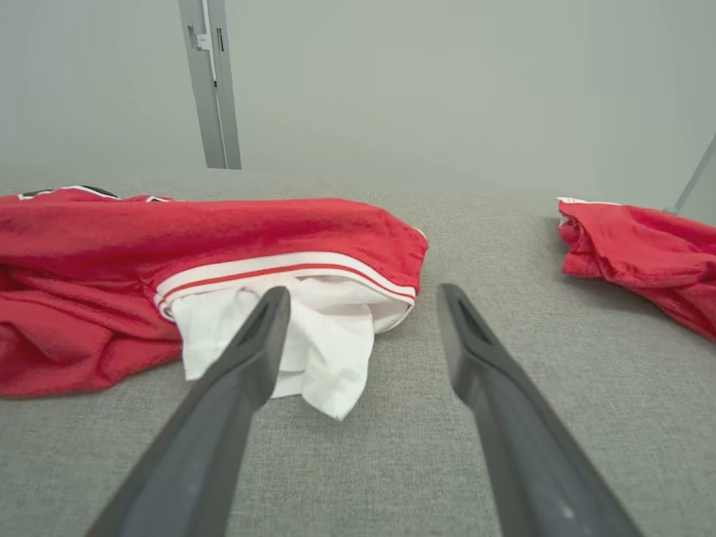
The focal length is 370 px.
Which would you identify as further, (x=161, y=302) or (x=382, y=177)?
(x=382, y=177)

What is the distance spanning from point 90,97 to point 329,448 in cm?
83.9

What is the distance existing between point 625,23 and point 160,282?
32.43 inches

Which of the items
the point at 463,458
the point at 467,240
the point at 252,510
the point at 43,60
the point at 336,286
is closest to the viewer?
the point at 252,510

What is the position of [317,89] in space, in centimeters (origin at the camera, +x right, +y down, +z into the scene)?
(-7.6, -33.4, 68.7)

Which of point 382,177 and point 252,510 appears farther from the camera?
point 382,177

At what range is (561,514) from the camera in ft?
0.179

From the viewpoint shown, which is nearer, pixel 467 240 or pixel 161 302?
pixel 161 302

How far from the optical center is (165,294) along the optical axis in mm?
199

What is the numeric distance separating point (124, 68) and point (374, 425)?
0.793 meters

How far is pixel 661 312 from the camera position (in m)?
0.288

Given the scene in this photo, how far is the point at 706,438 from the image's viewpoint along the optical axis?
0.208 metres

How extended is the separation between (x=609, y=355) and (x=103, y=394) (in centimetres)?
30.9

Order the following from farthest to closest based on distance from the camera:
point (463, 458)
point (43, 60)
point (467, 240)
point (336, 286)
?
point (43, 60), point (467, 240), point (336, 286), point (463, 458)

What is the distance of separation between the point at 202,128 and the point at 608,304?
0.740 metres

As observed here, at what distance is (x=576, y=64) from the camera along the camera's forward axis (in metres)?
0.657

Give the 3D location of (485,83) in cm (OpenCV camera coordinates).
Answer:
(23.3, -34.0, 67.8)

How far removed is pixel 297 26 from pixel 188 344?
63.6cm

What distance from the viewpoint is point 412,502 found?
16.9cm

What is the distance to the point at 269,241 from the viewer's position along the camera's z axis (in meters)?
0.230

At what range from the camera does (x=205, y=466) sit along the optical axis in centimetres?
5.9

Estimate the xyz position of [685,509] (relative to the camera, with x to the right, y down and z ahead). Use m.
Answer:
(0.162, 0.119, 0.177)

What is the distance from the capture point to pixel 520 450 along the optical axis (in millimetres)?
64
